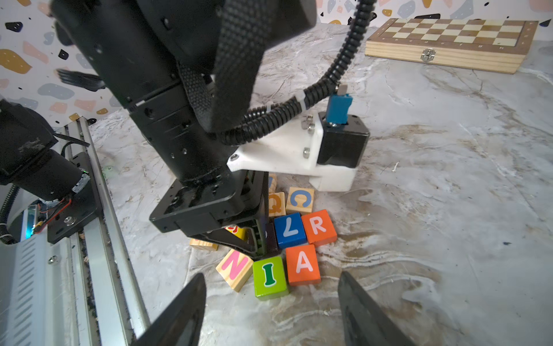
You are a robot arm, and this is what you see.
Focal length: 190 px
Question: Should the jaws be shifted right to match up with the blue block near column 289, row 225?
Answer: Yes

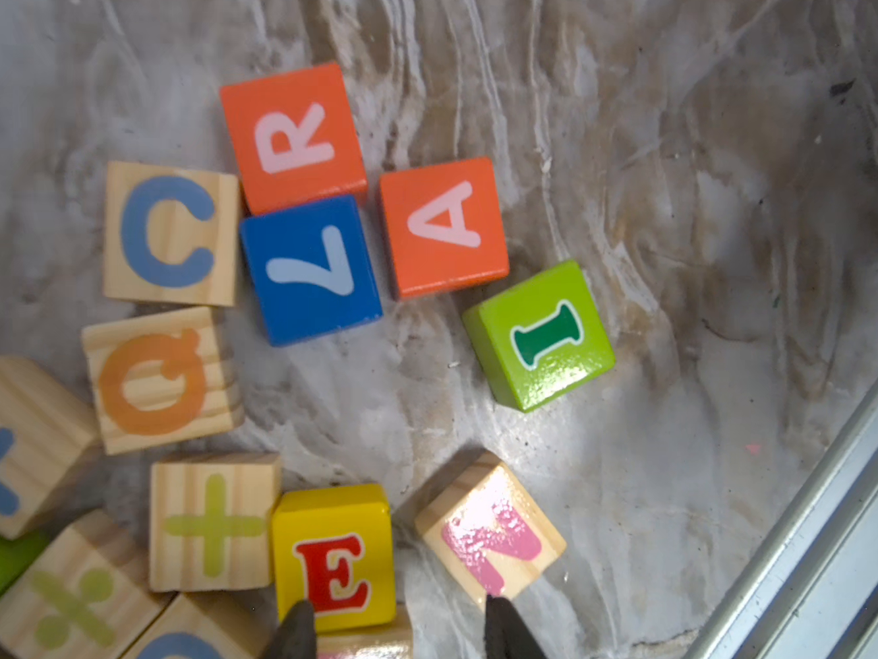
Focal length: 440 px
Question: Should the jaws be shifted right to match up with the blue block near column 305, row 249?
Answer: No

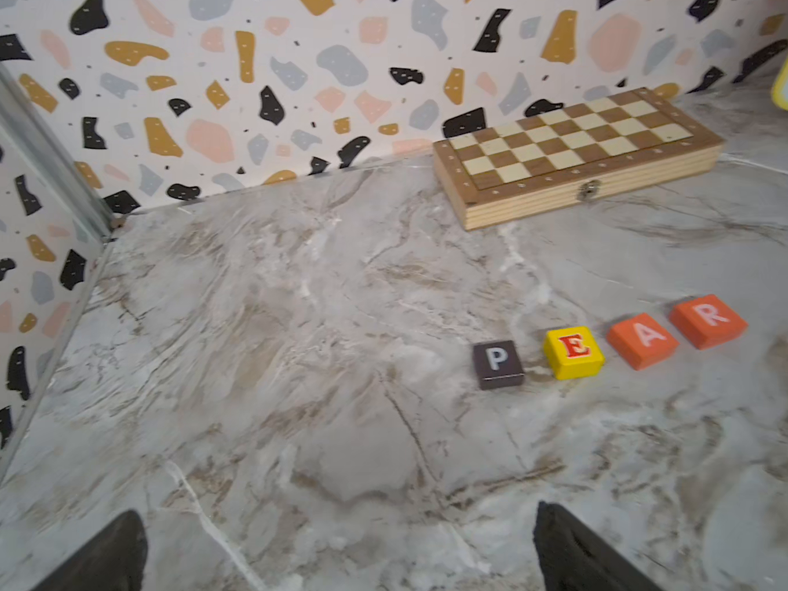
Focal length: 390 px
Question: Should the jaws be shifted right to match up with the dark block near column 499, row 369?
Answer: Yes

